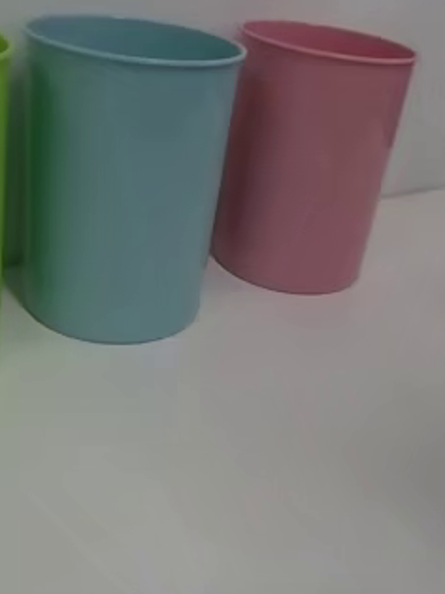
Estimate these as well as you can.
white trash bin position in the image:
not visible
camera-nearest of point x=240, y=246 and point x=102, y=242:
point x=102, y=242
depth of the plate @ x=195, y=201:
not in the image
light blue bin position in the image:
x=121, y=181
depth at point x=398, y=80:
0.589 meters
